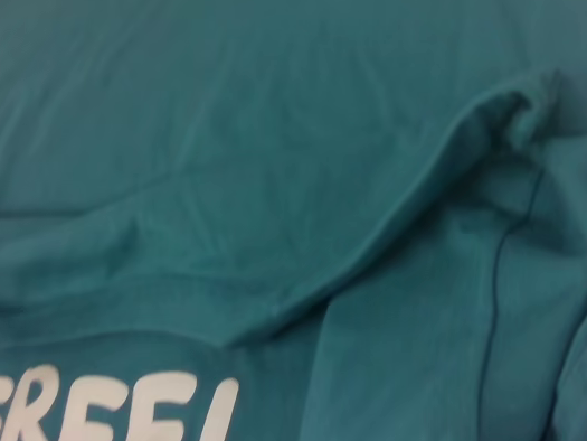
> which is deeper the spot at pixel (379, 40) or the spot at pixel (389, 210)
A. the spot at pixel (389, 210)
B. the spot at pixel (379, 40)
B
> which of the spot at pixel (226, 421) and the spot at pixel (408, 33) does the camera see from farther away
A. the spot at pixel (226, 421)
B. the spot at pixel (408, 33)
B
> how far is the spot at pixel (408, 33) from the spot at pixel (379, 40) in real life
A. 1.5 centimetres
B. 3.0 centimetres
A
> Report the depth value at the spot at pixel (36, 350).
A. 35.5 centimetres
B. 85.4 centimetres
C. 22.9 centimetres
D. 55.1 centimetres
A
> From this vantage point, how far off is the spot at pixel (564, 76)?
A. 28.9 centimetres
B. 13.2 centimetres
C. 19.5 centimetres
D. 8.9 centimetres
A
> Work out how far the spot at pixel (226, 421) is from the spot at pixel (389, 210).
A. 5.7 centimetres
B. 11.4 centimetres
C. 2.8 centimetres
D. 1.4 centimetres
B
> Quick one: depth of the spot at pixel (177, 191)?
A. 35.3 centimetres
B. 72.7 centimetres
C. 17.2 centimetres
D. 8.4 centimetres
A
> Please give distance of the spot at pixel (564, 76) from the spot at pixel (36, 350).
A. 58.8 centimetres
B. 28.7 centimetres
B
